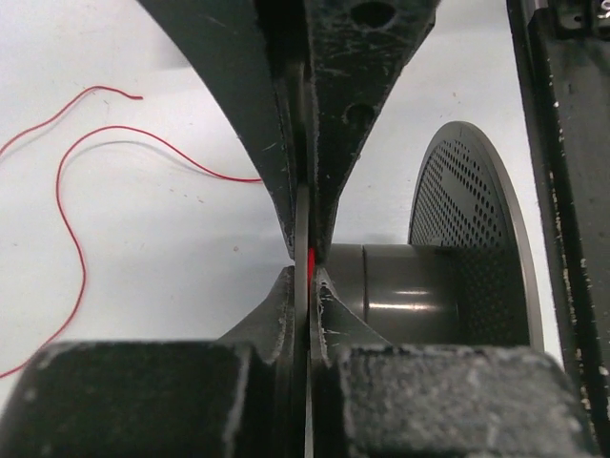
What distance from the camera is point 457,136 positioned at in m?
0.16

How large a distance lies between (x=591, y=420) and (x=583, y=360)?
0.129 ft

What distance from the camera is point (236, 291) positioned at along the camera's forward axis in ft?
1.03

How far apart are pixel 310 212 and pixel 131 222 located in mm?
272

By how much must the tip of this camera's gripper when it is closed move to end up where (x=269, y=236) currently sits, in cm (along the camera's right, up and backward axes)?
(-3.2, 1.4, -17.3)

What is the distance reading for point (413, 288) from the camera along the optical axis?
0.17m

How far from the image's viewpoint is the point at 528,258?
0.12 m

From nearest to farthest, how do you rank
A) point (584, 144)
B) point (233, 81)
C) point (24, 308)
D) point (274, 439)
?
point (274, 439) → point (233, 81) → point (584, 144) → point (24, 308)

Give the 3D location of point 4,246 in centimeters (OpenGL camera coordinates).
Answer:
(-29.3, -1.4, -35.5)

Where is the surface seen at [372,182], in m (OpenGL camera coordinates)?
(0.055, 0.042, -0.321)

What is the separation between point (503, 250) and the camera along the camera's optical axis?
0.405ft

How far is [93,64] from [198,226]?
229mm

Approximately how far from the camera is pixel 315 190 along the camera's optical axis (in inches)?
4.73

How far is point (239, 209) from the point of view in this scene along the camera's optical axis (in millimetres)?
332

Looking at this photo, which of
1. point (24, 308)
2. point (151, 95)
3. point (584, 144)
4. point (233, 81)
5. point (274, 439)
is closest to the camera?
point (274, 439)

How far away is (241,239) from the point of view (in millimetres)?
324

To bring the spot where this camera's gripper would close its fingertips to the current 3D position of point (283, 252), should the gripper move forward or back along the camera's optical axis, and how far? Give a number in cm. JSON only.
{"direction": "forward", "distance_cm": 16.8}

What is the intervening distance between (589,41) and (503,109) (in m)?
0.10

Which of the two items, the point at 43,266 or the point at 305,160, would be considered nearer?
the point at 305,160

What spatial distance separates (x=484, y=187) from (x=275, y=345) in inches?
4.04

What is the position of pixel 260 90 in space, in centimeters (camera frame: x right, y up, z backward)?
(-1.1, 3.4, -8.9)

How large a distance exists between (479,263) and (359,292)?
5.4 cm

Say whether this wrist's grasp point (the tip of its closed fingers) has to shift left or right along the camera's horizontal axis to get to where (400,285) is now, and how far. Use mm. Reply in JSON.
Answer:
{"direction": "right", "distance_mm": 44}

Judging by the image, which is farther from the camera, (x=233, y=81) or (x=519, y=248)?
(x=519, y=248)

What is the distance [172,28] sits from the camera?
0.07 m

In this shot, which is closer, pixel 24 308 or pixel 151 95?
pixel 24 308

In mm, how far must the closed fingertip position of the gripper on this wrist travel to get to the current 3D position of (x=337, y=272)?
35
